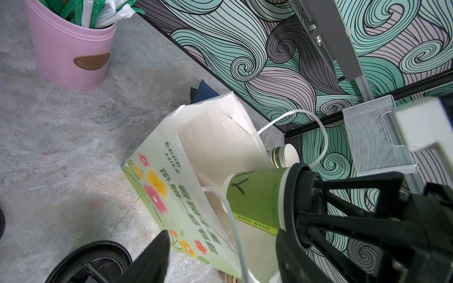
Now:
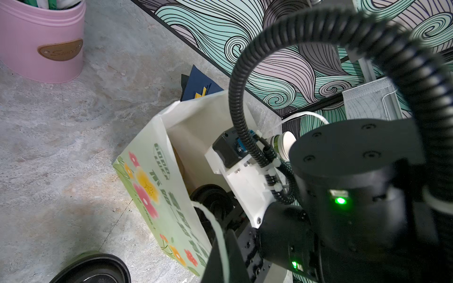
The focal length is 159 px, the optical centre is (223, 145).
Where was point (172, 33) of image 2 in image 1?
[184, 52]
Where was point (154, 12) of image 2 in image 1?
[170, 34]
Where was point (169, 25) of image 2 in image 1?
[182, 45]
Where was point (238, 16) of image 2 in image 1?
[244, 39]
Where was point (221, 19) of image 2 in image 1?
[229, 42]
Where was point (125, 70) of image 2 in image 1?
[141, 81]
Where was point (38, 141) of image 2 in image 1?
[61, 137]
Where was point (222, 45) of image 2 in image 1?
[229, 64]
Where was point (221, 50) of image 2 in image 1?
[227, 69]
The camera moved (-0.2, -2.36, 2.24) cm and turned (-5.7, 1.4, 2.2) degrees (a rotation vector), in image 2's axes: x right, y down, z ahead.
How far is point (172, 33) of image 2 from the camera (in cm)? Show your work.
Match in image 1: (184, 52)
Lens distortion: small, but non-square pixels can throw off triangulation
Estimated depth ≈ 49.5 cm
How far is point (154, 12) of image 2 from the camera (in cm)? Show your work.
Match in image 1: (170, 34)
Lens distortion: small, but non-square pixels can throw off triangulation
Estimated depth ≈ 48.6 cm
